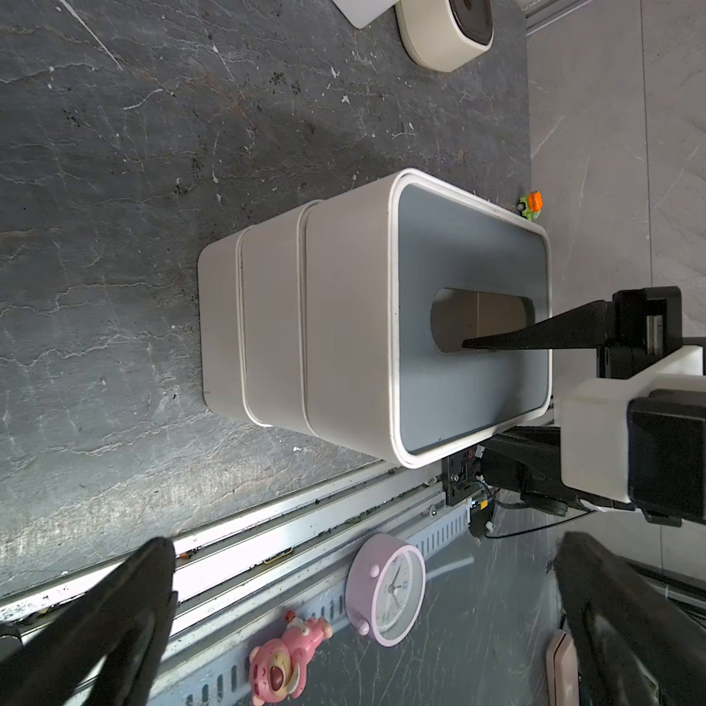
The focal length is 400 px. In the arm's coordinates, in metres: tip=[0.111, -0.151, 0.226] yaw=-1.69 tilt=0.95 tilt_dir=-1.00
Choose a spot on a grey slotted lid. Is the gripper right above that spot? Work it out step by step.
Grey slotted lid: at (471, 245)
Going straight down, the gripper lands at: (109, 442)
Gap right in the image ≈ 0.115 m
Gap up in the image ≈ 0.104 m
Image right, in the arm's axes = (cos(yaw), sin(yaw)) = (cos(-1.69), sin(-1.69)) = (-0.119, -0.993)
Image up, in the arm's axes = (-sin(yaw), cos(yaw)) = (0.993, -0.119)
Move = gap right × image right + gap up × image up = 0.115 × (-0.119, -0.993) + 0.104 × (0.993, -0.119) = (0.090, -0.127) m
Goal = tip + move = (0.111, -0.151) + (0.090, -0.127) = (0.201, -0.278) m
Length of the move = √(0.090² + (-0.127)²) = 0.156 m
Lined up (within 0.02 m)? 0.156 ≥ 0.02, so no
